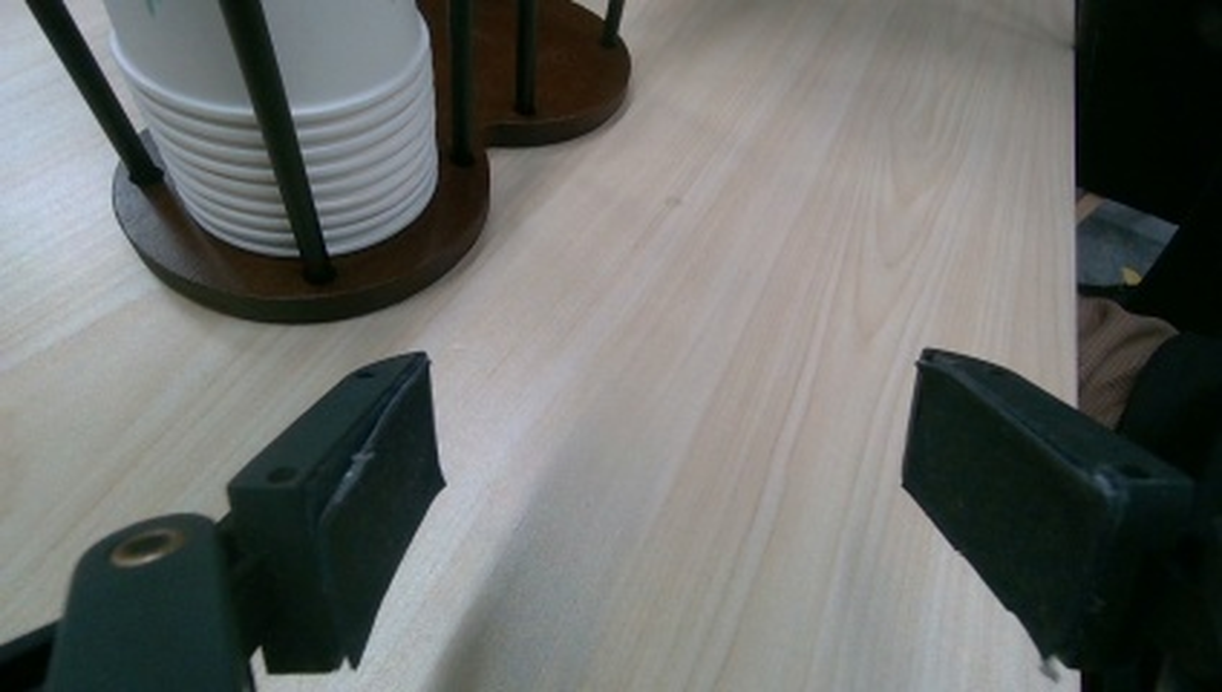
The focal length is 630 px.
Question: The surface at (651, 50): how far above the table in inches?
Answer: approx. 0.0 in

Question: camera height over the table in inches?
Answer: approx. 5.8 in

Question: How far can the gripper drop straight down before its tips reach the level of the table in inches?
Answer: approx. 2.2 in

